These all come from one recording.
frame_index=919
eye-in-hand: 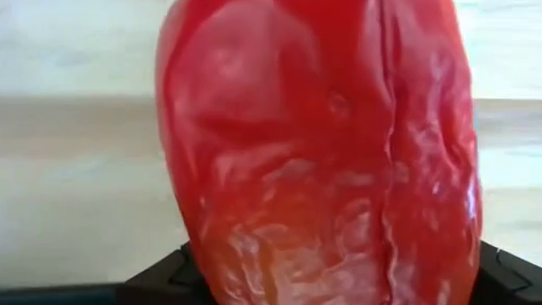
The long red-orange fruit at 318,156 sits 6cm from the camera.
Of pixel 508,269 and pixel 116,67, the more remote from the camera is pixel 116,67.
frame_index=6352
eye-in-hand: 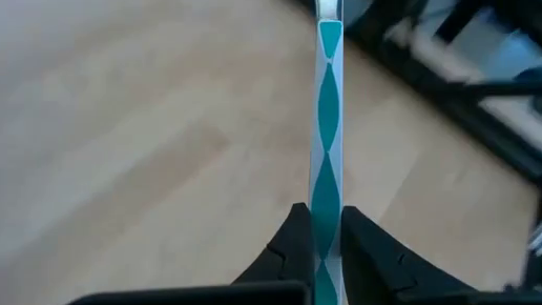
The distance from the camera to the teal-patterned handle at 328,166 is 10cm.
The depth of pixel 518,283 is 39cm.
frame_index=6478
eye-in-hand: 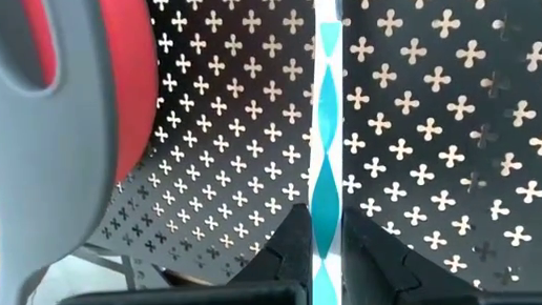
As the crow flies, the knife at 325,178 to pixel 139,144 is 8cm.
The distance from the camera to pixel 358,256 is 8cm.
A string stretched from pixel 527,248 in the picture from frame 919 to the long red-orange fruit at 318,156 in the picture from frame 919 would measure 20cm.
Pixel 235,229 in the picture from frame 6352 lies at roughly 34cm from the camera.
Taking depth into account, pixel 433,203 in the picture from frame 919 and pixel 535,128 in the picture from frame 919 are 14cm apart.
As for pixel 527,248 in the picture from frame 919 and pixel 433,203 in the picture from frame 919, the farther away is pixel 527,248 in the picture from frame 919.
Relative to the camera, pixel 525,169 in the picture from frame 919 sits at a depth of 17cm.
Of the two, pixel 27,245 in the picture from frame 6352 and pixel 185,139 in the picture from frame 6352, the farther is pixel 185,139 in the picture from frame 6352.
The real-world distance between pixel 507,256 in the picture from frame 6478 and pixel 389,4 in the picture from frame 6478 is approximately 9cm.
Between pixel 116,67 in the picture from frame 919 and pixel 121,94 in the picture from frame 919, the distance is 1cm.
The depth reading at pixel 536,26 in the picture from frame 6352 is 67cm.
